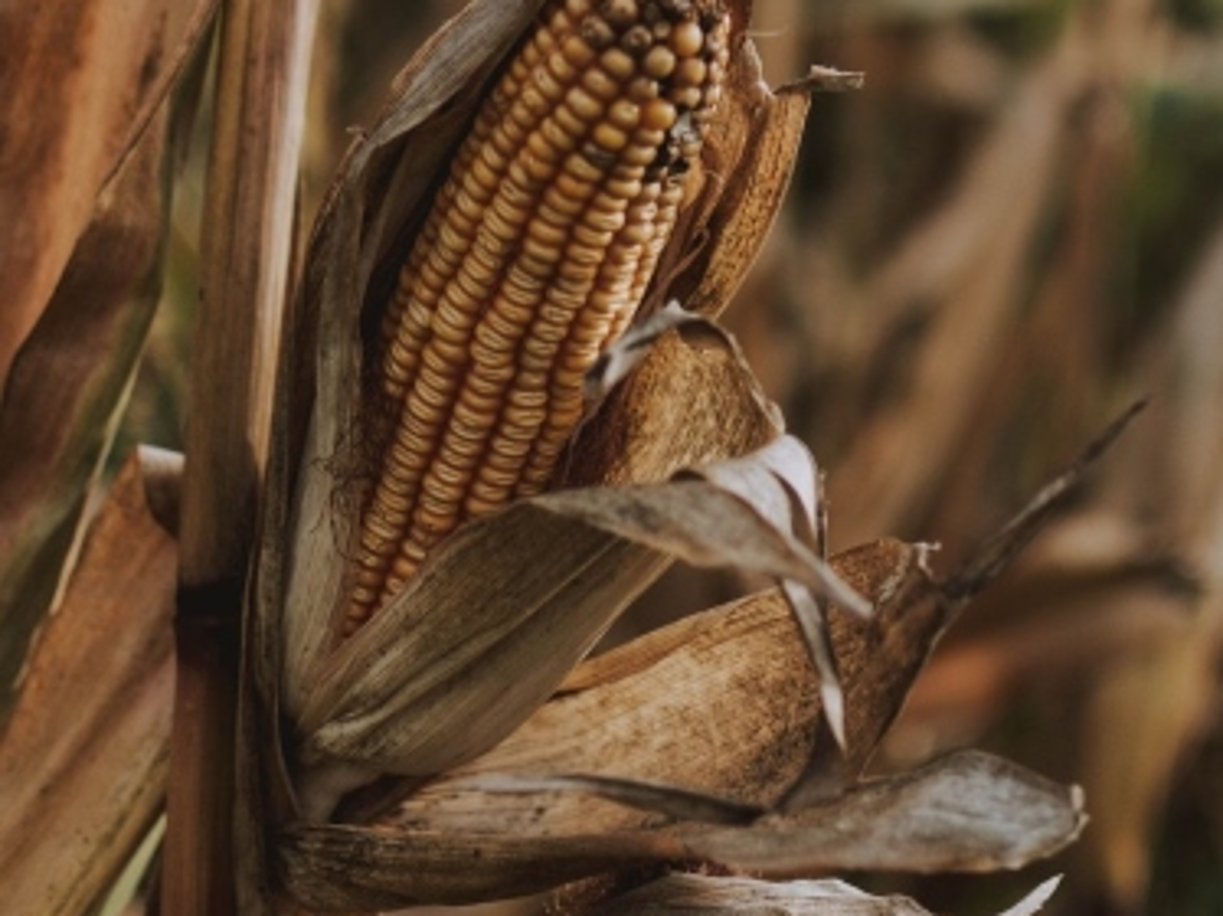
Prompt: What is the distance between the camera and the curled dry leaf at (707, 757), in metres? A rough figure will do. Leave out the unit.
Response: 0.75

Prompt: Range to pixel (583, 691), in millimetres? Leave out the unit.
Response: 767

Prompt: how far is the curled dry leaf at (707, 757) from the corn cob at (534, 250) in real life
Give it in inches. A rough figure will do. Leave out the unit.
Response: 5

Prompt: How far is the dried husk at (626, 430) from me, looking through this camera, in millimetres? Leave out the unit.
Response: 757

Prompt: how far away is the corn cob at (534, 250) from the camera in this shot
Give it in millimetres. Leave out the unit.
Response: 693

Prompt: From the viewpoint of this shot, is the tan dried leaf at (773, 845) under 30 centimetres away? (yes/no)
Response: No

